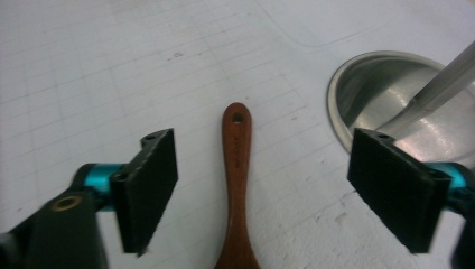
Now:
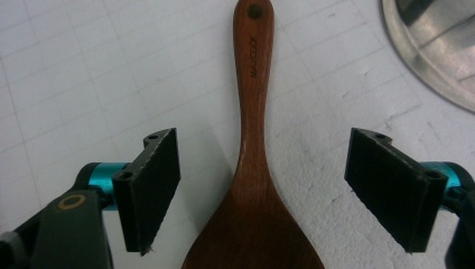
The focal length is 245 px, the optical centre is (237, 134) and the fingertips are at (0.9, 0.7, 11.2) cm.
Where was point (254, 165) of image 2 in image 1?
[239, 237]
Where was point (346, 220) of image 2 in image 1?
out of view
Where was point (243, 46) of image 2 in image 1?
[229, 144]
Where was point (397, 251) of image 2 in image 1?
out of view
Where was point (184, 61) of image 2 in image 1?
[183, 152]
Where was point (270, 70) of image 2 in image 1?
[249, 160]
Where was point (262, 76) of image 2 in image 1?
[244, 166]
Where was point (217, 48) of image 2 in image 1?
[209, 143]
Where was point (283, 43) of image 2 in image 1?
[259, 139]
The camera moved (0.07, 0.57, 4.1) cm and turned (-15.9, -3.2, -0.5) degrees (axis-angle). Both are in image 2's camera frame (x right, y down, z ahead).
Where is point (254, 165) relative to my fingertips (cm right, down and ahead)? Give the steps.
Same point in image 1: (239, 237)
Lens distortion: small
Without the rotation = (239, 237) rotated by (15.9, 3.2, 0.5) degrees = (252, 164)
Parallax in x = 252 - 254 = -2 px, too small to triangulate
Estimated depth ≈ 12.2 cm
Right of the camera = (x - centre x) * depth / focal length = (254 - 237) * 12.2 / 245 = 0.8 cm
Down from the camera = (y - centre y) * depth / focal length = (165 - 134) * 12.2 / 245 = 1.5 cm
Offset = (right, down, depth) - fingertips = (0.8, 1.5, 12.2) - (0.9, 0.7, 11.2) = (-0.1, 0.8, 1.0) cm
Between the fingers? maybe
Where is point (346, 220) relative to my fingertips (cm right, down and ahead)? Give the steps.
Same point in image 1: out of view, so can't triangulate
Estimated depth ≈ 12.5 cm
Right of the camera = (x - centre x) * depth / focal length = (346 - 237) * 12.5 / 245 = 5.6 cm
Down from the camera = (y - centre y) * depth / focal length = (220 - 134) * 12.5 / 245 = 4.4 cm
Offset = (right, down, depth) - fingertips = (5.6, 4.4, 12.5) - (0.9, 0.7, 11.2) = (4.7, 3.7, 1.3) cm
Between the fingers? no
